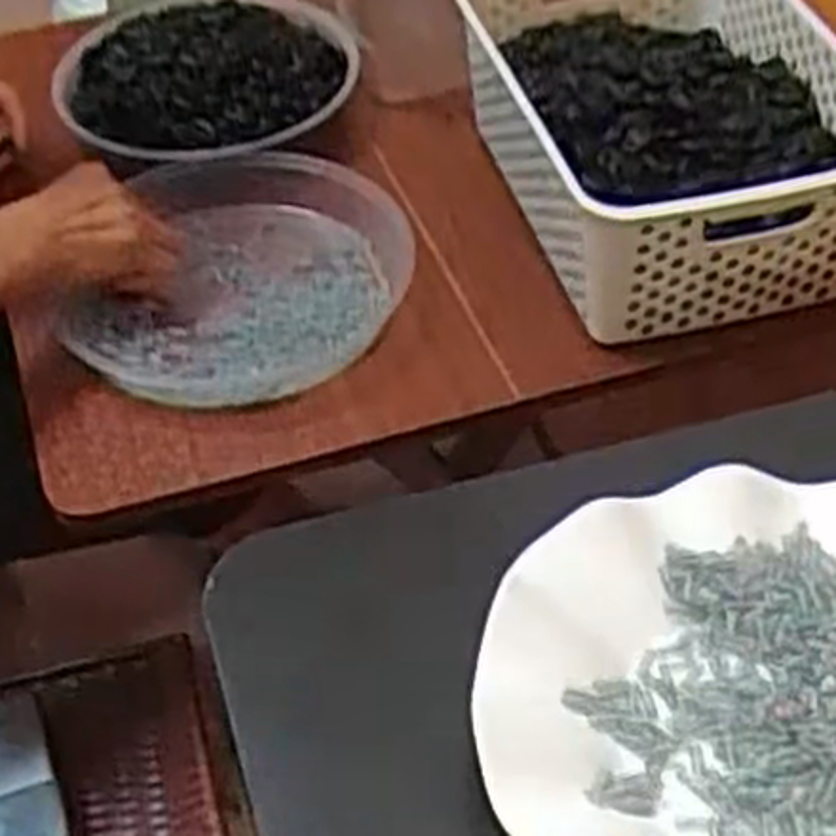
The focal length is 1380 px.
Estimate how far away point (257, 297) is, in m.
0.878
